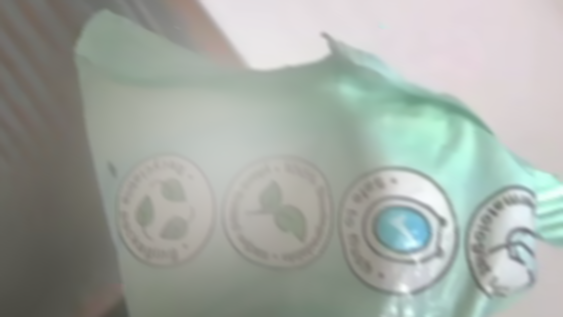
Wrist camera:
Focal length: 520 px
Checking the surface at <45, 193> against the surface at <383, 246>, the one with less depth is the surface at <383, 246>.
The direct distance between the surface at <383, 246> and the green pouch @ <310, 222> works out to 0.01 m.
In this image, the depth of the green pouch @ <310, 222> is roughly 0.07 m.
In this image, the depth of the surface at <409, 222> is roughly 0.07 m.
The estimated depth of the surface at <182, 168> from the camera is 0.07 m.
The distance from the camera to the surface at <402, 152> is 0.07 m.
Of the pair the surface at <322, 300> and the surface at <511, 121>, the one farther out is the surface at <511, 121>.
